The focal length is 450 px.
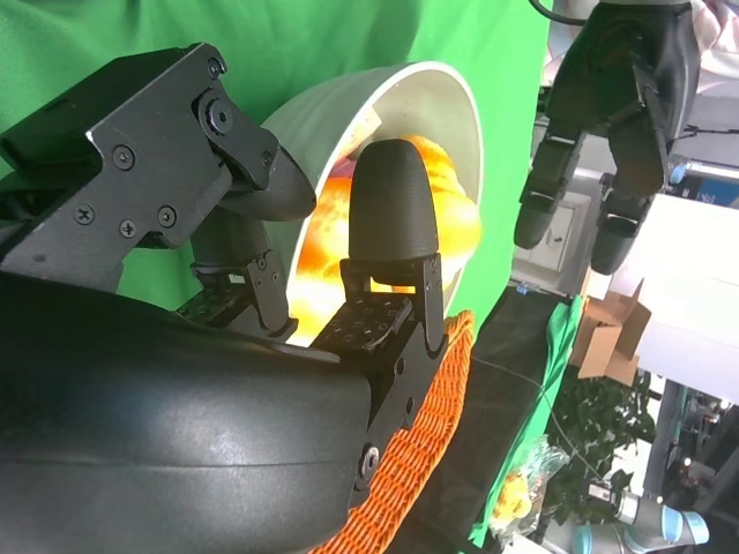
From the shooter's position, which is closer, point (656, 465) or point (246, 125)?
point (246, 125)

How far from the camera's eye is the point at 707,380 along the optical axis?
2.46m

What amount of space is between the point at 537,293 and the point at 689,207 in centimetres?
138.6

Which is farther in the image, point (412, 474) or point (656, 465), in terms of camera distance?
point (656, 465)

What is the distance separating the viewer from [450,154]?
11.79 inches

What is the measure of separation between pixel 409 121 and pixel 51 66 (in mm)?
187

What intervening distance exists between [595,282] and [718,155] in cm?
281.6

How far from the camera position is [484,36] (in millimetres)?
452

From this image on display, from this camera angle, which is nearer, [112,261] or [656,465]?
[112,261]

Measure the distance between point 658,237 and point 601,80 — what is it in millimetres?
2400

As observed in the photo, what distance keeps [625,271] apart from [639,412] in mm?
2908

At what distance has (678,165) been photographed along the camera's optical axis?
8.663 ft

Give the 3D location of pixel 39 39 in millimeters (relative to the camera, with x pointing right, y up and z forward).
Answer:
(-116, 82, 154)

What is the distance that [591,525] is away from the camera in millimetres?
1418

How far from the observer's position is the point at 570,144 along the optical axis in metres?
0.35

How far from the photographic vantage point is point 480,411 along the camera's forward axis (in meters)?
1.10

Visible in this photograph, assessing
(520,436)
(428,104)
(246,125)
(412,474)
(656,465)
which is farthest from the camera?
(656,465)

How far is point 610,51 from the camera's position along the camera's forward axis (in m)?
0.30

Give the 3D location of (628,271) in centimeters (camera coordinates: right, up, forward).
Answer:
(139.5, 2.2, 243.6)

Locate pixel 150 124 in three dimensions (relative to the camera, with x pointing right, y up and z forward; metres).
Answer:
(-0.033, 0.023, 0.067)

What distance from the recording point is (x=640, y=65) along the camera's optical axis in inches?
11.47

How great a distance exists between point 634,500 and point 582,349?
4.409ft

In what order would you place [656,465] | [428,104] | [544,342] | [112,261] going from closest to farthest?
[112,261] < [428,104] < [544,342] < [656,465]
